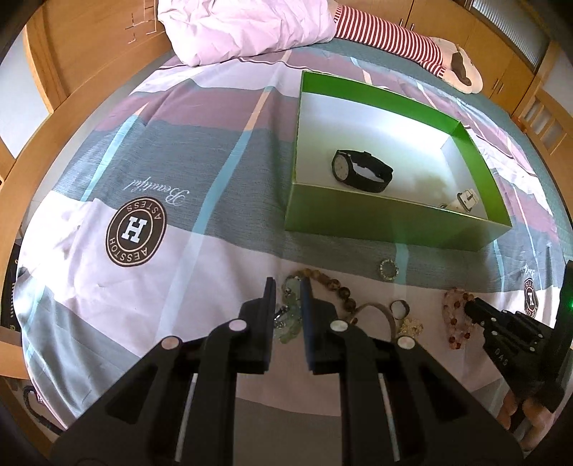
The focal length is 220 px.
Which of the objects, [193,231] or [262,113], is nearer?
[193,231]

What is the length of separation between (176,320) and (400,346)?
166 millimetres

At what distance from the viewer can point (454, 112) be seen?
1.373 ft

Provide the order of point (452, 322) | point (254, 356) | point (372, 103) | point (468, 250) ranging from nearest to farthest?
point (254, 356)
point (452, 322)
point (468, 250)
point (372, 103)

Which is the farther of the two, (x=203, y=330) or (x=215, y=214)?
(x=215, y=214)

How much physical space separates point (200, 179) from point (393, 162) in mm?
247

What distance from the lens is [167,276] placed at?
0.173 m

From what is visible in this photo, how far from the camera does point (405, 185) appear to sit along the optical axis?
250 mm

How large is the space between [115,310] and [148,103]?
12.35 inches

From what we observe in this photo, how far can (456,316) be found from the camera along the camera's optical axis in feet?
0.572

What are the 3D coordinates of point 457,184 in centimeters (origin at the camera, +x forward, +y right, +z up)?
(26.6, 27.1, 6.9)

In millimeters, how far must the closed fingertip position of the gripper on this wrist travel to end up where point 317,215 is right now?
69

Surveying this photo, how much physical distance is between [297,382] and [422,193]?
26.1 cm

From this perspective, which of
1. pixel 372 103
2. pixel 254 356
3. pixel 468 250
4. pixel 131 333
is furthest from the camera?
pixel 372 103

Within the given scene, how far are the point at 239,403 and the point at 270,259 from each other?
5.06 inches

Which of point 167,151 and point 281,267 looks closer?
point 281,267

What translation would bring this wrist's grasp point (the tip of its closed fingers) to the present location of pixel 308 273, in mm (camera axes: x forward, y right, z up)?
(56, 19, -4)

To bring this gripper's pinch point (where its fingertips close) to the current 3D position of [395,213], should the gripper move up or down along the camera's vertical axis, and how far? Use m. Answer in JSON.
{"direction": "up", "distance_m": 0.046}

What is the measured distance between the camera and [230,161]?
239 millimetres

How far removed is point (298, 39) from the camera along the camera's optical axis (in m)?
0.432

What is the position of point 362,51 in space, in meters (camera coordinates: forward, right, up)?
(0.553, 0.265, 0.617)

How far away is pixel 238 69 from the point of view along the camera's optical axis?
36.6 centimetres

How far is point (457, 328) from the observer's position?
0.552 feet

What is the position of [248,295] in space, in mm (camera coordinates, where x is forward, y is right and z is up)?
(174, -32, -55)

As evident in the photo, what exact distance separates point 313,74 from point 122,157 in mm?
279

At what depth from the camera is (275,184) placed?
22.8 centimetres

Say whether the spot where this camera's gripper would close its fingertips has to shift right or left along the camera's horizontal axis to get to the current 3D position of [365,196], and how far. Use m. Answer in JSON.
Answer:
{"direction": "right", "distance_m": 0.056}
